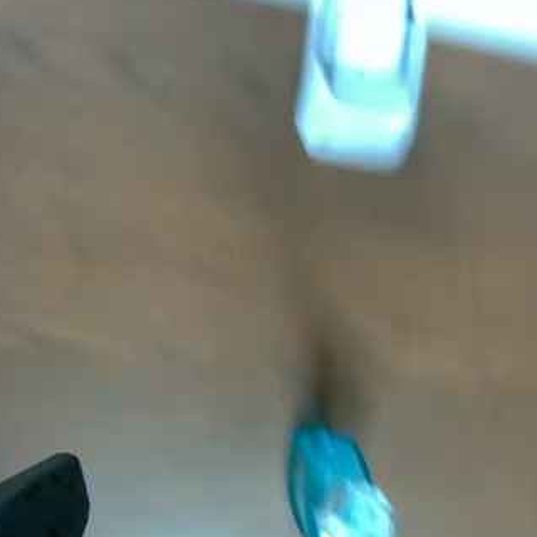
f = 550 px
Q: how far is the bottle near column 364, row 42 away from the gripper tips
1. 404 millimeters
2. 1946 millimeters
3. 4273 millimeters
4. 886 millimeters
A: 1
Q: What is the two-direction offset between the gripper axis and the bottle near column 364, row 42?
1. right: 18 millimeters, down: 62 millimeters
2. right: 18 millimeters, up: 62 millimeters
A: 2
